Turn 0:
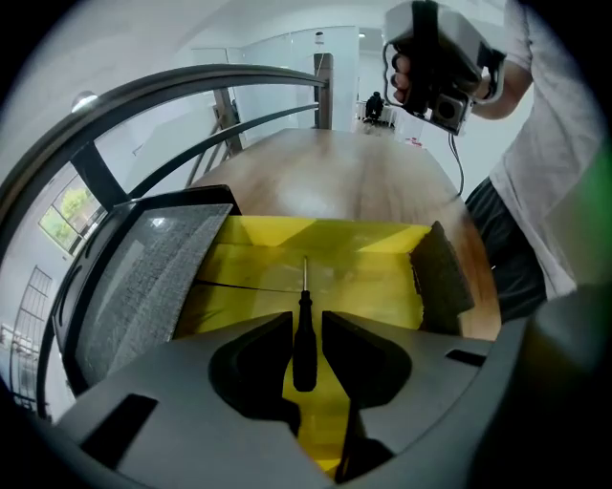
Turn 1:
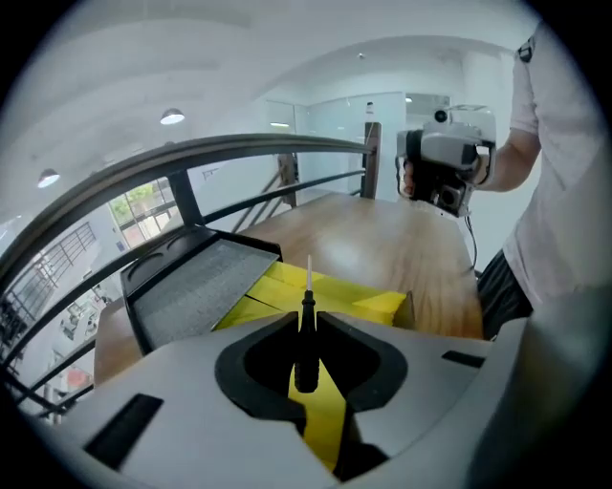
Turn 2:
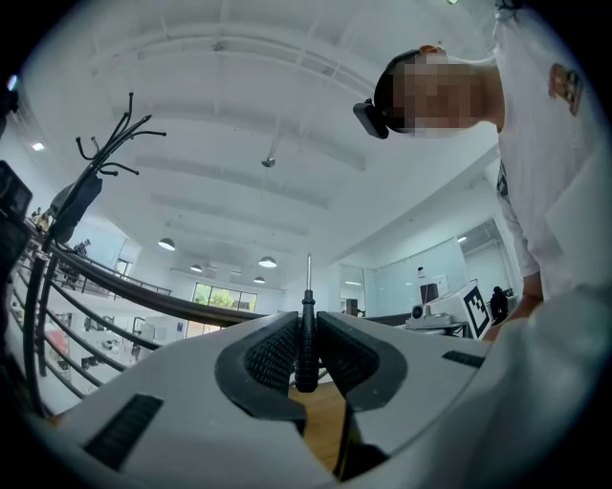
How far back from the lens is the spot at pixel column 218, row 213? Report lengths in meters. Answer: 4.56m.
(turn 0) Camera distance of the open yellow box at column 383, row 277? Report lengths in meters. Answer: 0.12m.
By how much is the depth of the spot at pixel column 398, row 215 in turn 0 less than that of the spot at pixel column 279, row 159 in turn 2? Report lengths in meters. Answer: 2.81m.
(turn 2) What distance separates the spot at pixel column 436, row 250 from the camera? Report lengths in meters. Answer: 2.94m.
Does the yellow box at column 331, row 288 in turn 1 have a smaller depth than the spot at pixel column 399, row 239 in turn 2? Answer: Yep.
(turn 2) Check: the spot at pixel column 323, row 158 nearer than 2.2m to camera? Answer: Nope.
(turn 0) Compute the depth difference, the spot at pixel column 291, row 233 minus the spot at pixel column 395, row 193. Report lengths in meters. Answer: -0.08m.
